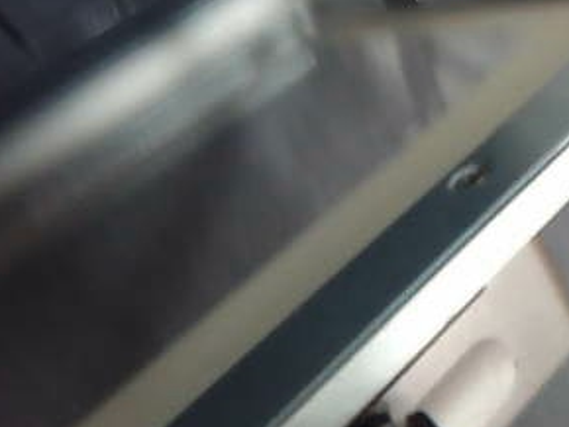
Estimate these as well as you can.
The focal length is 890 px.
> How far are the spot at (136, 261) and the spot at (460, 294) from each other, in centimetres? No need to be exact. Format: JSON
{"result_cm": 18}
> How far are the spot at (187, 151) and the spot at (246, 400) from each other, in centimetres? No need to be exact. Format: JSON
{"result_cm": 19}
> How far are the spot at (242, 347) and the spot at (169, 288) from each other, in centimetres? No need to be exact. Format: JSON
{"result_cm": 16}
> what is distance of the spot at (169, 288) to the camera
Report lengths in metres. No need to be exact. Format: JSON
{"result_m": 0.28}
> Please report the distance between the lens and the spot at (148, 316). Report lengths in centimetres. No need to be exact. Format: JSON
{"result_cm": 27}
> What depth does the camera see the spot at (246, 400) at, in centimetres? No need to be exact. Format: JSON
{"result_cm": 11}
